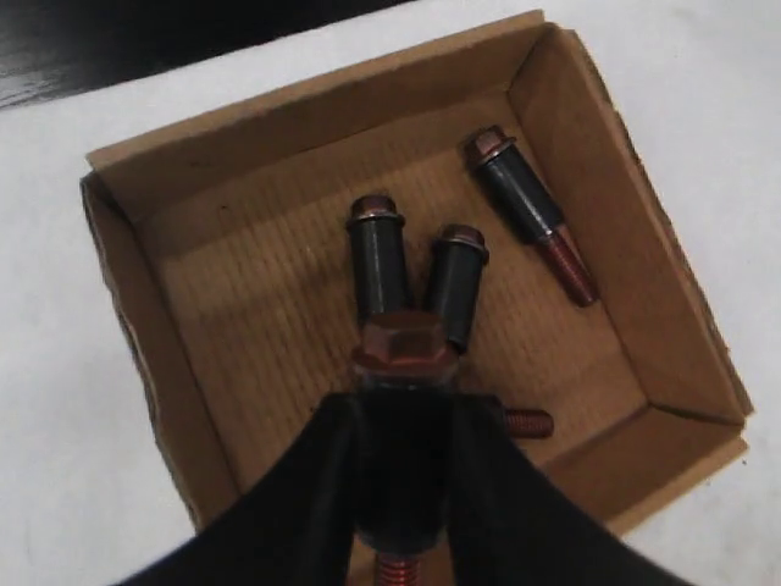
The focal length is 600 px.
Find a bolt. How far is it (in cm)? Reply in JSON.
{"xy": [530, 210], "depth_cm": 21.1}
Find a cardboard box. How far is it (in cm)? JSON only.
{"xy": [217, 210], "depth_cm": 19.9}
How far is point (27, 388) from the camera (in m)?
0.18
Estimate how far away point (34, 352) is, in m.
0.18
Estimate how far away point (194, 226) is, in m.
0.20
